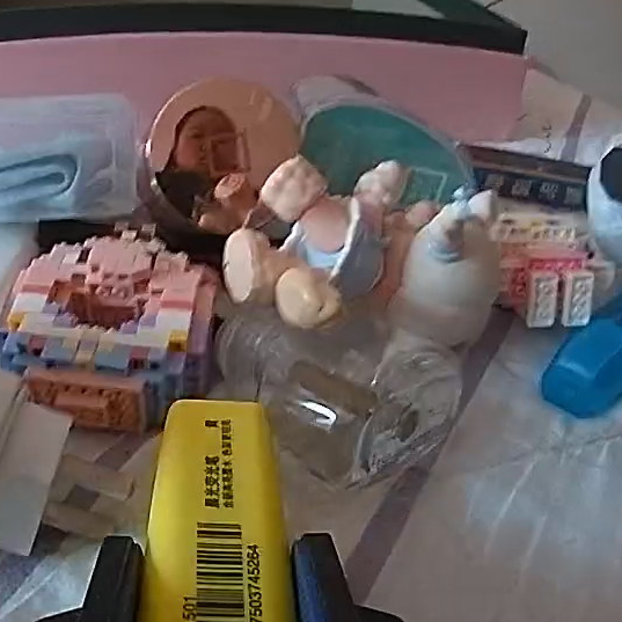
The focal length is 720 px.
[request] Is the pastel brick-built model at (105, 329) less than 1 inch wide from edge to edge? Reply YES or NO.
[reply] NO
[request] which direction does the pastel brick-built model have to move sideways to be centered in the pic?
[reply] right
